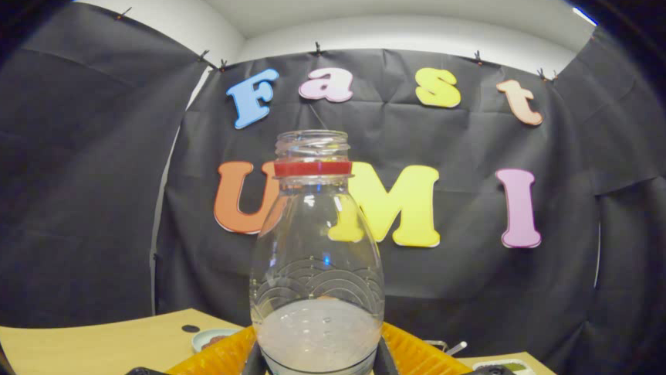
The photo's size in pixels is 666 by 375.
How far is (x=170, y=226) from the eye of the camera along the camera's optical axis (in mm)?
931

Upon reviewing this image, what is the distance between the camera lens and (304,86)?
1.06 m

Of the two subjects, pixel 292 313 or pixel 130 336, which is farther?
pixel 130 336

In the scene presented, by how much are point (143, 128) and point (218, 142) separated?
1.318 ft

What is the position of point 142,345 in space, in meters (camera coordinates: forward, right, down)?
(0.348, -0.452, 0.401)

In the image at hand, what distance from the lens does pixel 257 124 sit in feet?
3.38

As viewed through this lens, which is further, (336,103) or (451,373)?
(336,103)

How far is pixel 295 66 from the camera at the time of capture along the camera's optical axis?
3.809 feet

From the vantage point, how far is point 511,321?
51.6cm

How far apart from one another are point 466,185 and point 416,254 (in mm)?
301

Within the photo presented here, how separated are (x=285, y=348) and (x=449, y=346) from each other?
72.5cm

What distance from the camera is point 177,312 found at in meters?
0.61

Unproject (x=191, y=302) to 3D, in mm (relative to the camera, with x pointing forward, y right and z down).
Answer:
(779, -560, 497)

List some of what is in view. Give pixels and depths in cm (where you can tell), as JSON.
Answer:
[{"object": "red ring", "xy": [312, 168]}, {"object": "bottle", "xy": [317, 303], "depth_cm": 8.3}, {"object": "small pale round dish", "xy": [207, 335], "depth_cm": 47.3}]

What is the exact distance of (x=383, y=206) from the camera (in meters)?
0.75

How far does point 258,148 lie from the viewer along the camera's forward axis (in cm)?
96.9

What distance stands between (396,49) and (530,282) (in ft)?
4.13

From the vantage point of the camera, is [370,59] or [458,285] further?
[370,59]
